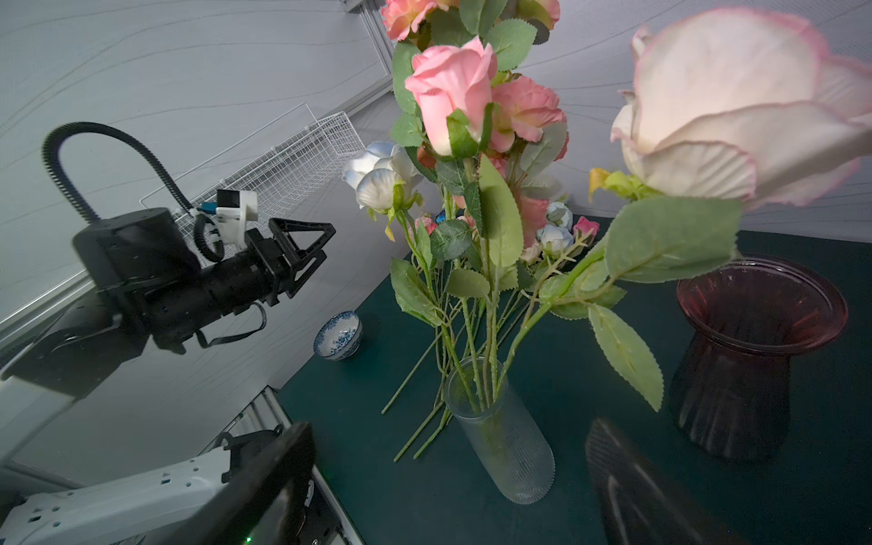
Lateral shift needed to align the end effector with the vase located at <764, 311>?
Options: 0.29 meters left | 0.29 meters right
0.29 meters right
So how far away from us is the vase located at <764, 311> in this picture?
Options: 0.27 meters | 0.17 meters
0.27 meters
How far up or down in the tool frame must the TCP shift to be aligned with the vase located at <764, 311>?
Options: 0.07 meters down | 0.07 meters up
0.07 meters down
